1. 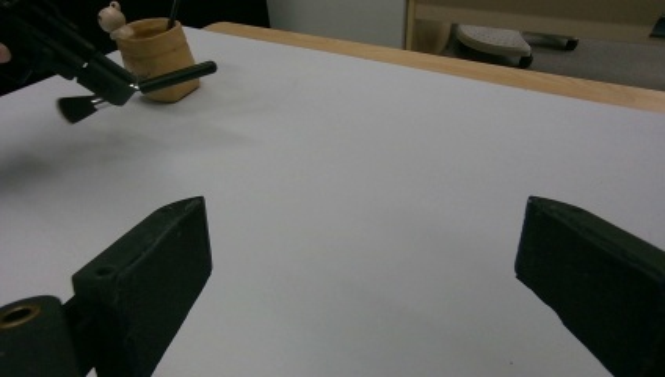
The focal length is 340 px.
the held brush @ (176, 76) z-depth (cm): 34.1
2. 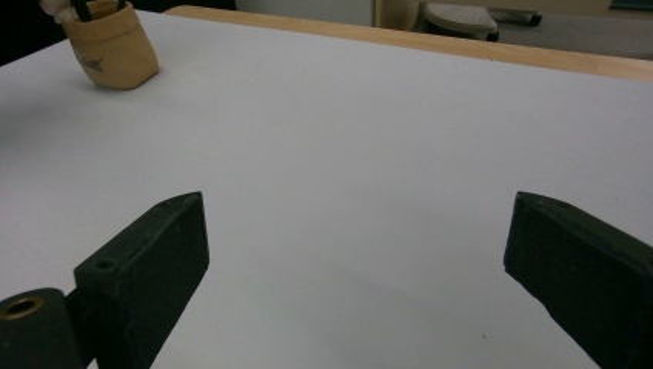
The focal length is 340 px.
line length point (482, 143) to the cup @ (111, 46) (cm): 37.9
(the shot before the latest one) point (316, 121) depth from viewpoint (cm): 35.7
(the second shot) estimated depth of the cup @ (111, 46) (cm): 35.1
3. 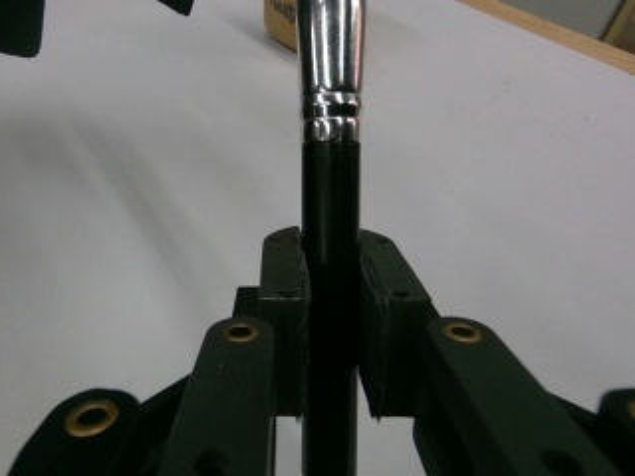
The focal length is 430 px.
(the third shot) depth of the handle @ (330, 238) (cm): 7.6
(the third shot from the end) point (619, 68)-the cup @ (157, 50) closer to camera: cup @ (157, 50)
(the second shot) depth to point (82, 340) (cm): 6.2
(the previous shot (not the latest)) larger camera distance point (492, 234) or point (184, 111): point (184, 111)
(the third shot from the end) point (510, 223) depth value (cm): 24.0
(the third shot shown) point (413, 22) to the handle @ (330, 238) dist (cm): 40.0
